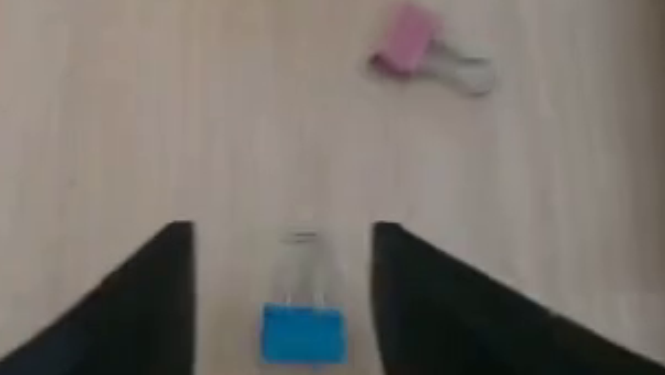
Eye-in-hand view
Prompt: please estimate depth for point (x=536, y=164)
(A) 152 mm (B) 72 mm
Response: A

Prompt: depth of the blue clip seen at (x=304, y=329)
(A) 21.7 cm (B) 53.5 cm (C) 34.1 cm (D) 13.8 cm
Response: D

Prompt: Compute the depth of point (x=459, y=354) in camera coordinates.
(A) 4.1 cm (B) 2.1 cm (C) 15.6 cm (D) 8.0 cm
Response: D

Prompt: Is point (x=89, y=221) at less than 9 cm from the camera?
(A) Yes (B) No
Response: B

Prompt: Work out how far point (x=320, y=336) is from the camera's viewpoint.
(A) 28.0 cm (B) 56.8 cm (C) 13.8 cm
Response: C

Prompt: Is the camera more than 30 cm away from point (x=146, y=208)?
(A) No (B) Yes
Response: A

